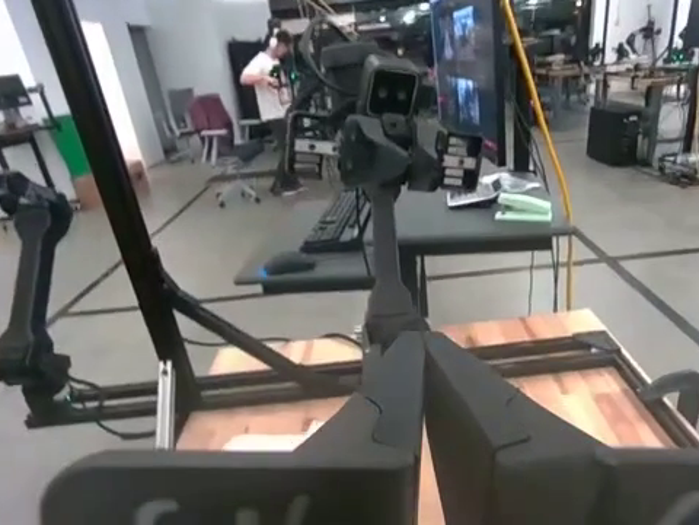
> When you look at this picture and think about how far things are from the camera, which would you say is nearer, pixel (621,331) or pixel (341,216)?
Pixel (341,216).
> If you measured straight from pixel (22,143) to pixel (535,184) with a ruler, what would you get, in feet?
19.8 feet.
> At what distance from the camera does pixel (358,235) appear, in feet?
4.0 feet.
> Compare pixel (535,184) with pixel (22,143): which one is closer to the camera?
Pixel (535,184).
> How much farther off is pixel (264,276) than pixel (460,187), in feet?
2.3 feet.
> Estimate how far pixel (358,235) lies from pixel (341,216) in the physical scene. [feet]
0.6 feet.
